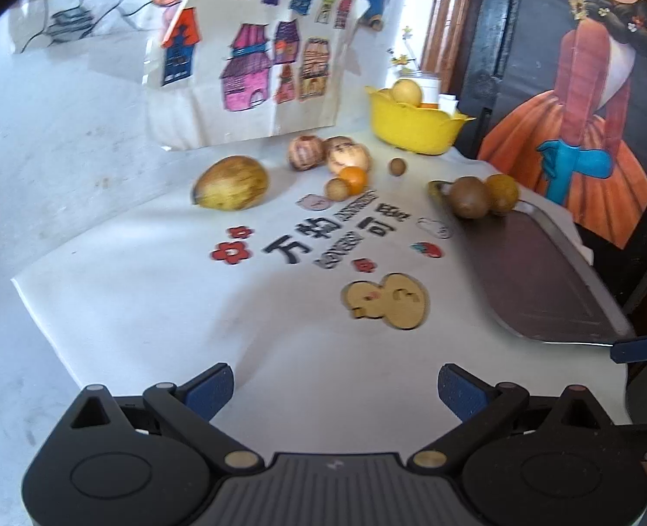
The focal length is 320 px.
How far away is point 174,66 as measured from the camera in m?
0.24

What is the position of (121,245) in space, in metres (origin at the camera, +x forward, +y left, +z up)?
(0.229, 0.168, 0.018)

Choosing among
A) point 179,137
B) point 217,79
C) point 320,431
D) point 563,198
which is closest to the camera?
point 320,431

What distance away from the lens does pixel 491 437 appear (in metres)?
0.06

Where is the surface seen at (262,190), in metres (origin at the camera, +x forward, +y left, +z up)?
(0.287, 0.056, 0.067)

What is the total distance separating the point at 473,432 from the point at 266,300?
0.539ft

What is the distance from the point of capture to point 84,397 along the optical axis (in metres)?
0.07

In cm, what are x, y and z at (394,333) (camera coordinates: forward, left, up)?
(20.1, -4.6, -4.5)

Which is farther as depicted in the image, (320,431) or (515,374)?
(515,374)

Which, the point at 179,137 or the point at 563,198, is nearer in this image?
the point at 179,137

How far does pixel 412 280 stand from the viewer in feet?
0.82

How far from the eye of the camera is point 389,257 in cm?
27.4

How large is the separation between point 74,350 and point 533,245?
1.550ft

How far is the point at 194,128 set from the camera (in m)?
0.29

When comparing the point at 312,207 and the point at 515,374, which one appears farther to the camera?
the point at 312,207

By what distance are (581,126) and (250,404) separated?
1015 millimetres

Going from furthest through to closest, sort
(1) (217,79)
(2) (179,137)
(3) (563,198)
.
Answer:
1. (3) (563,198)
2. (1) (217,79)
3. (2) (179,137)

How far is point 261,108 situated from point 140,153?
0.17 m

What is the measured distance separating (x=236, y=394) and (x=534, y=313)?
251 mm

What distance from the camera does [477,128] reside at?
2.609 ft

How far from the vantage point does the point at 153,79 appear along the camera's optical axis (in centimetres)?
23.4

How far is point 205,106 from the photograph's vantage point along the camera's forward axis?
0.30m

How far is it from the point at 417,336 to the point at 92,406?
0.19m
